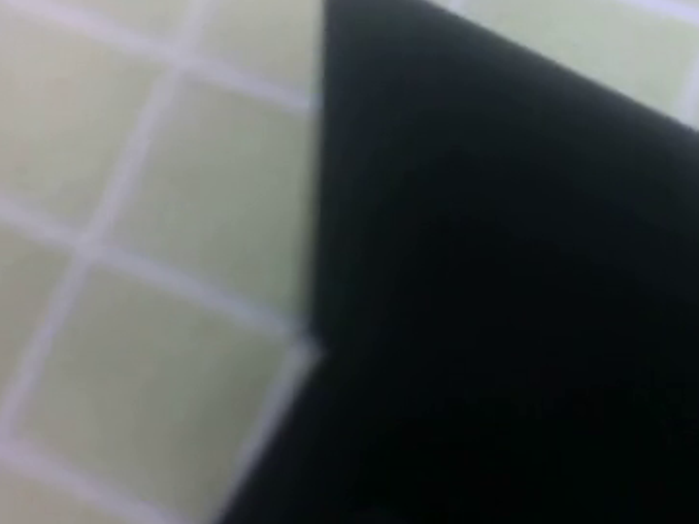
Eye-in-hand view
The spot at pixel (123, 66) sits 9in from the camera.
The depth of the spot at pixel (70, 377) is 9in.
In camera coordinates, the spot at pixel (142, 398) has a depth of 9in.
The camera is separated from the spot at pixel (478, 22) by 9in.
Relative to the camera, the spot at pixel (140, 371) sits at a depth of 9in.
In camera coordinates, the spot at pixel (166, 198) has a depth of 9in.
